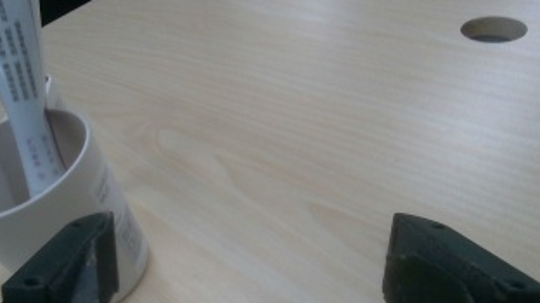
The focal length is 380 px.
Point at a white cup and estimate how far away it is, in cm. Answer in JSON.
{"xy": [11, 222], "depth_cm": 15.5}
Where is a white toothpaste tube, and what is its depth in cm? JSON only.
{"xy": [0, 21], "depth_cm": 15.1}
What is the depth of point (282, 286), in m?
0.214
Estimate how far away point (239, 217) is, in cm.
25.3
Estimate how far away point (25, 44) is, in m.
0.158
